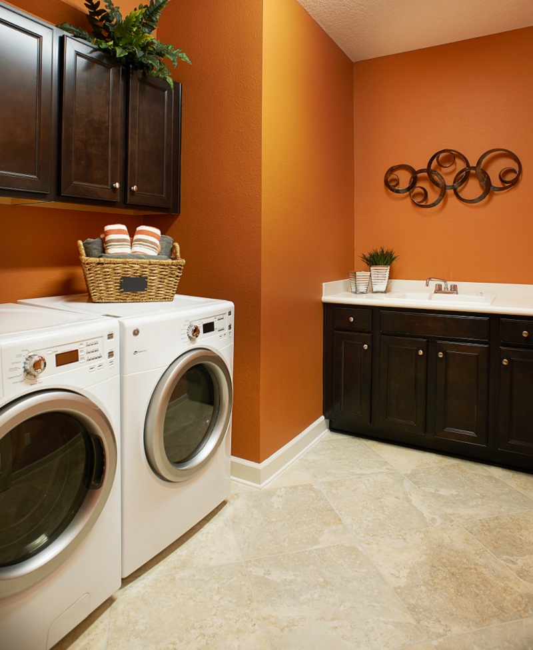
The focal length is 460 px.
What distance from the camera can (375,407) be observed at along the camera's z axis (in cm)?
287

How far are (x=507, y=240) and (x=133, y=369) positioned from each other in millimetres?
2538

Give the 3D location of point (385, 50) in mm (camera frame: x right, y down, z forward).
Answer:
(816, -1884, 3148)

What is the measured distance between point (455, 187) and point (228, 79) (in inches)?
65.5

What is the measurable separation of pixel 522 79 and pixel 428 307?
1586 mm

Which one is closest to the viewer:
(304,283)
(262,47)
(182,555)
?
(182,555)

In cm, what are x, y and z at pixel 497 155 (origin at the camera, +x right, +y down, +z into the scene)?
(148, -109, 295)

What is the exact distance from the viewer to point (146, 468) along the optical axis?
1648 mm

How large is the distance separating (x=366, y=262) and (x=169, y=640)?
102 inches

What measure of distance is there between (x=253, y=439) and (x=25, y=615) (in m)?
1.29

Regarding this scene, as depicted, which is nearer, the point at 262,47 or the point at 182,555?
the point at 182,555

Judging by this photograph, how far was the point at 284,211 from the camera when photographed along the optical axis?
247 cm

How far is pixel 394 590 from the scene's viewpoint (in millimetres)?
1647

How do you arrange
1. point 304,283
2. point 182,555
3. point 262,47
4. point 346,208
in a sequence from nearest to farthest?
point 182,555
point 262,47
point 304,283
point 346,208

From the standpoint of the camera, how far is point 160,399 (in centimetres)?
164

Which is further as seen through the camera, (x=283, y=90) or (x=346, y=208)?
(x=346, y=208)

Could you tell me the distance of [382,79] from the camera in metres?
3.27

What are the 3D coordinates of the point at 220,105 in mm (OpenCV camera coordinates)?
(-239, -1134, 2365)

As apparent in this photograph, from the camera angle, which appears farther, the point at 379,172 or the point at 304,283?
the point at 379,172

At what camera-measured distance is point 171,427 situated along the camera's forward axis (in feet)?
5.82

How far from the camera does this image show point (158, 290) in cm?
205

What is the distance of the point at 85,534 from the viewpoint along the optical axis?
4.60 ft

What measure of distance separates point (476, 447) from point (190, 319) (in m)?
1.83
